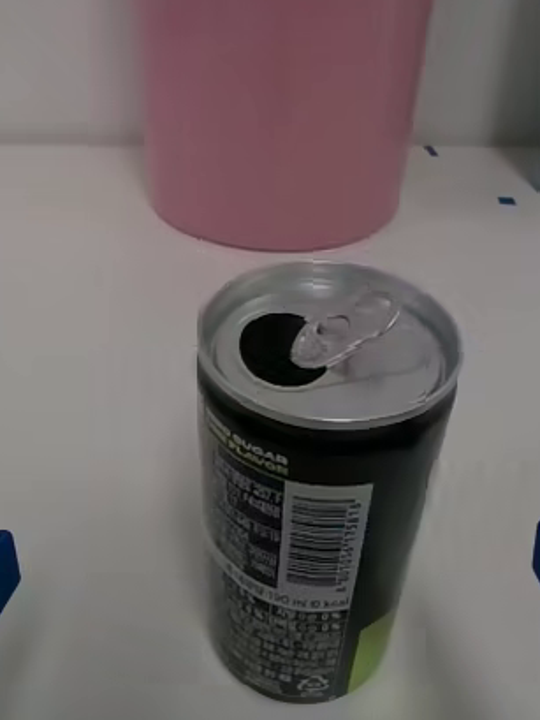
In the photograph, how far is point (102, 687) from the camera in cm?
18.3

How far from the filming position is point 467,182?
44.9 centimetres

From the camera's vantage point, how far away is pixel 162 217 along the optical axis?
39.5 cm

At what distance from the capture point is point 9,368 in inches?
11.35

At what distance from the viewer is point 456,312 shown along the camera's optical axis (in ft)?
1.076

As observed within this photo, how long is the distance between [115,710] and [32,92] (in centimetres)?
40.0

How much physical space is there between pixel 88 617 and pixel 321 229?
0.232 metres

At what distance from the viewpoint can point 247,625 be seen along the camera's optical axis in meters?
0.165

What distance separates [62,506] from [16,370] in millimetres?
81

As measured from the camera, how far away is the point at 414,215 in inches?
16.15

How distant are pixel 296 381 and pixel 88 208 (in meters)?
0.313

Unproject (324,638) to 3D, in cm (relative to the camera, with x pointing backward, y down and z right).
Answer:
(-16.0, 6.4, 1.3)

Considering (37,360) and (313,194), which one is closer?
(37,360)

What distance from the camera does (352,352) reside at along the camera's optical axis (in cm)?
13.6

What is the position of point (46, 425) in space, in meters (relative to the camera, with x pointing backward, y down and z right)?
(-0.261, 0.024, -0.084)

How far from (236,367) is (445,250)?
27.3cm

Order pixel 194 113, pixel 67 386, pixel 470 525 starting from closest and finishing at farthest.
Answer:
1. pixel 470 525
2. pixel 67 386
3. pixel 194 113

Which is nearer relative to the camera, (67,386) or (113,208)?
(67,386)

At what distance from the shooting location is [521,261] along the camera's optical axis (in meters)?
0.369

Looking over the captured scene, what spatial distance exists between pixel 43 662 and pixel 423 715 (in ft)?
0.334

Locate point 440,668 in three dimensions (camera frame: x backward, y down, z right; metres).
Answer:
(-0.187, 0.084, 0.046)

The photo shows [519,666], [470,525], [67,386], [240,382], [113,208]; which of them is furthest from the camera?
[113,208]

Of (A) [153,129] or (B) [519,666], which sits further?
(A) [153,129]
